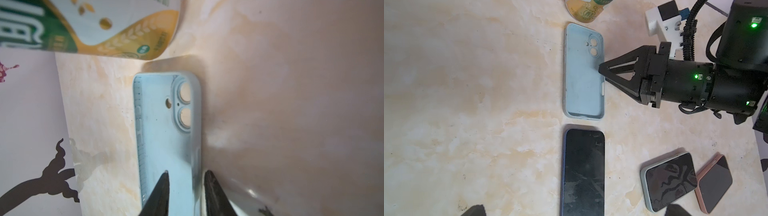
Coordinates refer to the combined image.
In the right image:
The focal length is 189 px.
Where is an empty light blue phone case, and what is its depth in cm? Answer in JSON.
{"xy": [583, 73], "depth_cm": 32.0}
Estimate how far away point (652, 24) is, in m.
0.291
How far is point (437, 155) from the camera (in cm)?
20.6
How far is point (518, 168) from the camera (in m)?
0.245
